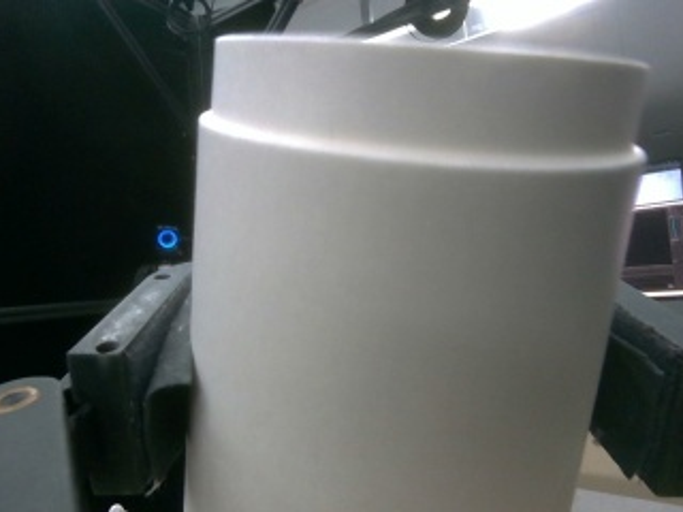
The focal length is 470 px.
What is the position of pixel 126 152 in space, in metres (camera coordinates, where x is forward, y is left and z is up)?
(1.418, 0.664, 0.320)

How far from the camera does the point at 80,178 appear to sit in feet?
4.259

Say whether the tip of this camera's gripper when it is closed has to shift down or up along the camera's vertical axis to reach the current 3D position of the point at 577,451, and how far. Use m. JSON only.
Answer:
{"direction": "down", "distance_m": 0.023}

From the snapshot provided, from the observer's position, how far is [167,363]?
2.82 inches

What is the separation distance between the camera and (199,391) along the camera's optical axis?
0.070 m

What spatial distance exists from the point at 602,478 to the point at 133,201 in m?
1.705

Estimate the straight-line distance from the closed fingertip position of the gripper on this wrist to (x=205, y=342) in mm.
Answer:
53

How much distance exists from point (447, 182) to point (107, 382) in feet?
0.173

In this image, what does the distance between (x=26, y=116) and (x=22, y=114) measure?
0.036ft

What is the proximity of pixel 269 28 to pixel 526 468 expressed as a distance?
5.297ft

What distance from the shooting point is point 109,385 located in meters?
0.064

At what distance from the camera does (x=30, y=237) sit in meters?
1.198

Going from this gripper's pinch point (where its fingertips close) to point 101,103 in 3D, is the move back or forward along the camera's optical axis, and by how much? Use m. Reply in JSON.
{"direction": "forward", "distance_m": 1.236}

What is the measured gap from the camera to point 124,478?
68mm

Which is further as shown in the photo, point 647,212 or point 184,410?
point 647,212

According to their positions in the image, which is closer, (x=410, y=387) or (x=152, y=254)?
(x=410, y=387)

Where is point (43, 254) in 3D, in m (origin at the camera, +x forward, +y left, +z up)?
(1.224, 0.800, 0.003)

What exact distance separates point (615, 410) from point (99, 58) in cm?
158.8

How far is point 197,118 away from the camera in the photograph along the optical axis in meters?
1.593

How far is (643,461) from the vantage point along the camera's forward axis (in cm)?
7.4

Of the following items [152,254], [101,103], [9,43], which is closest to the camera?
[9,43]

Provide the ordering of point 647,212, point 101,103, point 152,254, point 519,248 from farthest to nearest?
1. point 647,212
2. point 152,254
3. point 101,103
4. point 519,248

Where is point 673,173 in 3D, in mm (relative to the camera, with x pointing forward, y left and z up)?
(4161, -2954, 733)

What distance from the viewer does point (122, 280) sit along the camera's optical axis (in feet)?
4.649

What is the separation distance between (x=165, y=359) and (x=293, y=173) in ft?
0.129

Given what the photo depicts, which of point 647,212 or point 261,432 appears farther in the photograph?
point 647,212

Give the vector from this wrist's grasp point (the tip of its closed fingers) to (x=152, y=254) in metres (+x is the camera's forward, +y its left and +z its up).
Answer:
(1.387, 0.623, 0.010)
